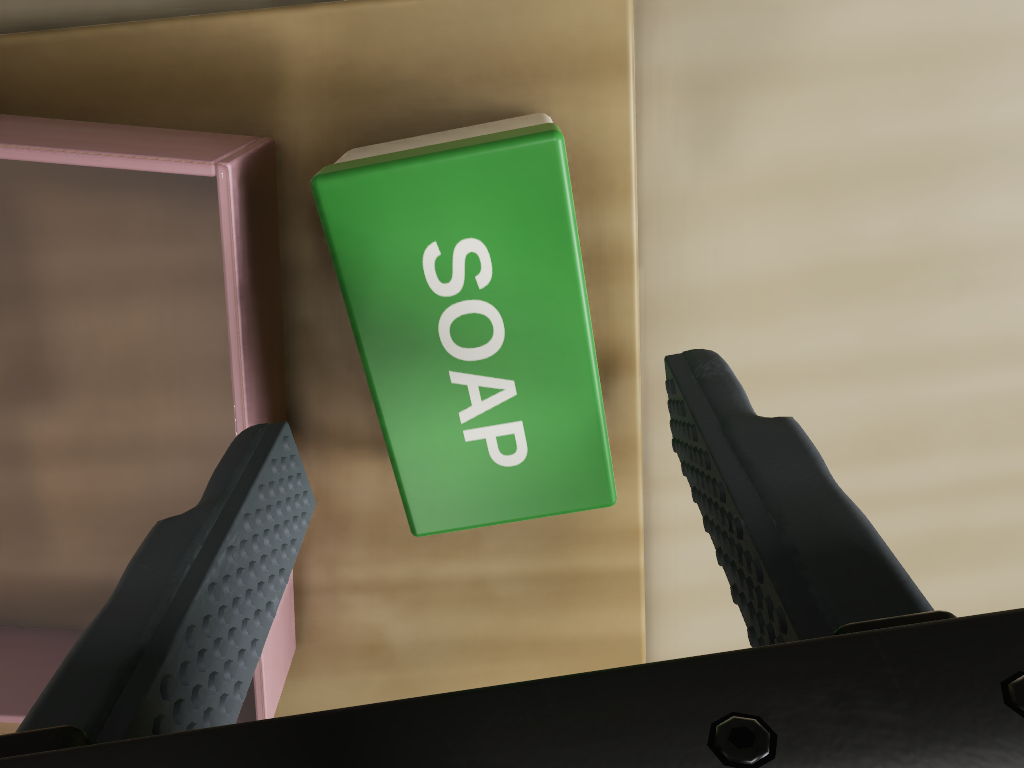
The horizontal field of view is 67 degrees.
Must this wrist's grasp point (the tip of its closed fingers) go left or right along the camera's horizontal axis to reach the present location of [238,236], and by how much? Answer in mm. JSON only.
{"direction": "left", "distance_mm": 49}

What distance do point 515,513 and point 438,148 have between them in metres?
0.08

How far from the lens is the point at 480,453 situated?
172 millimetres

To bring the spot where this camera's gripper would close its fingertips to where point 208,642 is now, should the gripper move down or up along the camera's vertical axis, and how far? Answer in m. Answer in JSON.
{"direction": "down", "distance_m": 0.026}

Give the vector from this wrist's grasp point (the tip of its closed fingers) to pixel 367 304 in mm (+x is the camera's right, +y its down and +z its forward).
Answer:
(-23, -25, 4)

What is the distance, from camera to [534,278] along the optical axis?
0.15 m

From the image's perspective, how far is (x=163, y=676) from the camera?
0.308 feet

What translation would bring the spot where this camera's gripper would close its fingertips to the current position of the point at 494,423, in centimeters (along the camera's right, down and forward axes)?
(0.2, -0.1, 1.6)

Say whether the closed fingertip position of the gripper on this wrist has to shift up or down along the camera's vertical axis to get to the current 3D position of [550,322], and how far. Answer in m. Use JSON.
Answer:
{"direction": "up", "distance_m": 0.022}

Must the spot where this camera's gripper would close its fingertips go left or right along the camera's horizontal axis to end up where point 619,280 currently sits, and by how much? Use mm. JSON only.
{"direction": "right", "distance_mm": 32}

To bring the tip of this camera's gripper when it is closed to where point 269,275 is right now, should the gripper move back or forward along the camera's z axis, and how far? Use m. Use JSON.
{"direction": "forward", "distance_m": 0.028}

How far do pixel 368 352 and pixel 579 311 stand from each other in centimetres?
4.4

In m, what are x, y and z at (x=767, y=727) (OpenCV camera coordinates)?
(0.018, 0.025, 0.056)

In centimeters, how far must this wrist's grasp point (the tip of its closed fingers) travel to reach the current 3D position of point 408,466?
2.8

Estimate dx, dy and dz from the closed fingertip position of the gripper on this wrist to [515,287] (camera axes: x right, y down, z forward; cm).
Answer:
(0.6, -2.9, 0.3)

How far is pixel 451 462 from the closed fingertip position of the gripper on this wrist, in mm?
23

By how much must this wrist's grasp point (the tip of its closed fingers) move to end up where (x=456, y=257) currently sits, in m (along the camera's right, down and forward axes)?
(-0.005, -0.034, 0.000)

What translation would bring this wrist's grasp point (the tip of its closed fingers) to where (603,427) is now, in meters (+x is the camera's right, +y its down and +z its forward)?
(0.026, 0.000, 0.018)

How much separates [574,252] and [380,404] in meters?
0.05

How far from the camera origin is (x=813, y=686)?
59 mm
